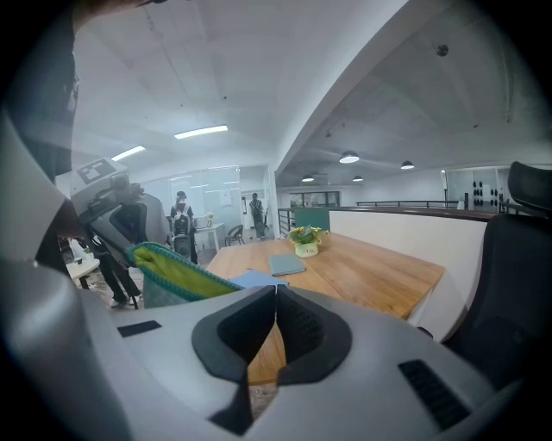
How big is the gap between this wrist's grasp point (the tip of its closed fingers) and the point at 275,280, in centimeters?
41.7

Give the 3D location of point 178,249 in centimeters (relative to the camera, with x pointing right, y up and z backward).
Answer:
(-157.8, -44.0, -177.9)

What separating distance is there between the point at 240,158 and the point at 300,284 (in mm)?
3681

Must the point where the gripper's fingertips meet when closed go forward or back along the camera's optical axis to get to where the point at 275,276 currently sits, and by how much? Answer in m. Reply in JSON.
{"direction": "forward", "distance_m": 0.414}

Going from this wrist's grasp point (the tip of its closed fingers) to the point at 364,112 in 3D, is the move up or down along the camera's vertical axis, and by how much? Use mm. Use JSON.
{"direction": "up", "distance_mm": 2450}

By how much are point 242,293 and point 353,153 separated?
12.756 ft

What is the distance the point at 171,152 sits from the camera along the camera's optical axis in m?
2.877

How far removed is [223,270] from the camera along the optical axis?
0.620m

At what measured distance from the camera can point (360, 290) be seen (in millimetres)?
347

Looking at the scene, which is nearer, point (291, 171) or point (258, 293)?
point (258, 293)

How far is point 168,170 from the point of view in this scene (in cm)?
297.9

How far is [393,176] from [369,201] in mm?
1491

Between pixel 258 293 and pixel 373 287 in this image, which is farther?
pixel 373 287

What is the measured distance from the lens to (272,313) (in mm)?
79

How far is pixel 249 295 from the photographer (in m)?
0.069

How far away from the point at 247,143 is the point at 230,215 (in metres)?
2.086

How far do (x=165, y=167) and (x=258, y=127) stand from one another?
290.8cm

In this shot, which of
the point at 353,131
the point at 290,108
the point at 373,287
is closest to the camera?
the point at 373,287

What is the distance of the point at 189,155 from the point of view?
305.2cm

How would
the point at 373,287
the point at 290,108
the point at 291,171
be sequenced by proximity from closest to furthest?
the point at 373,287, the point at 290,108, the point at 291,171

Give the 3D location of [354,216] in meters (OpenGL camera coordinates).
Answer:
(0.564, 0.040, -0.877)

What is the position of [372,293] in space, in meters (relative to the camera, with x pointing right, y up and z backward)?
(0.294, -0.221, -0.321)

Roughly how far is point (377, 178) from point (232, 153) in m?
5.820

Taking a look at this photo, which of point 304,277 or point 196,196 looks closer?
point 304,277

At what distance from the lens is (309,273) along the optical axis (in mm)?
516

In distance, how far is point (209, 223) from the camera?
8.569ft

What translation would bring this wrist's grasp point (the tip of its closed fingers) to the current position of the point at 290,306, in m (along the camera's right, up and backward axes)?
(0.014, 0.004, 0.039)
